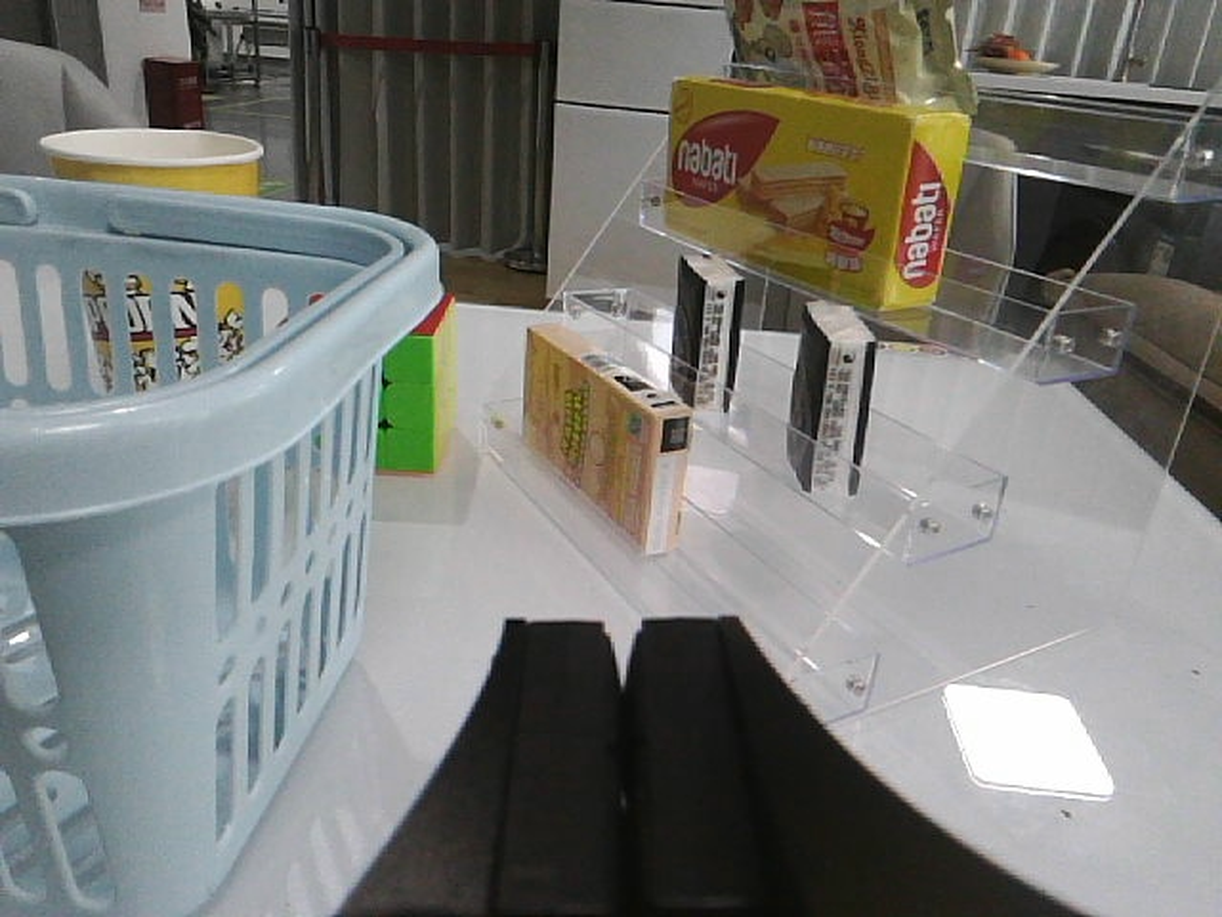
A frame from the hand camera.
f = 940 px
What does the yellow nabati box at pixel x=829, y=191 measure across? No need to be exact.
9 cm
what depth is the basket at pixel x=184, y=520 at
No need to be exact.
21 cm
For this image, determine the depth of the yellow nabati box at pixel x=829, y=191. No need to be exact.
47 cm
